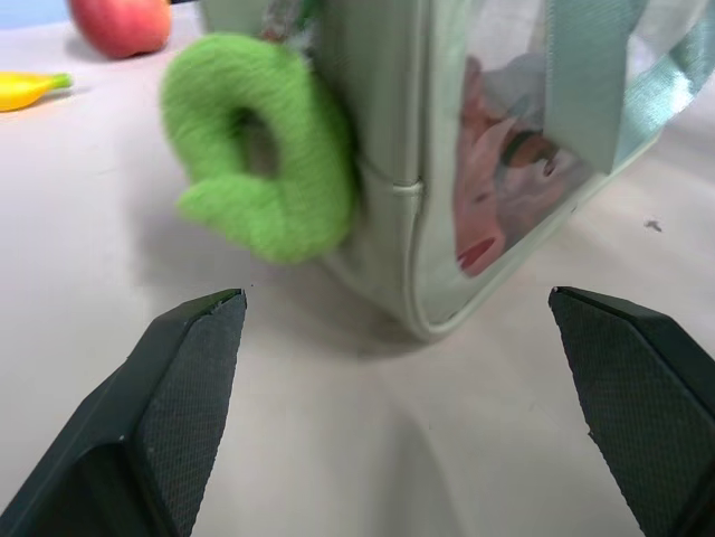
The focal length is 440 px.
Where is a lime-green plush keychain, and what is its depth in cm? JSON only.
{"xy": [288, 217], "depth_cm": 12.0}
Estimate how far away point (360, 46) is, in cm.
9.9
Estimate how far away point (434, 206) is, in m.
0.12
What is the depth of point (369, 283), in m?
0.15
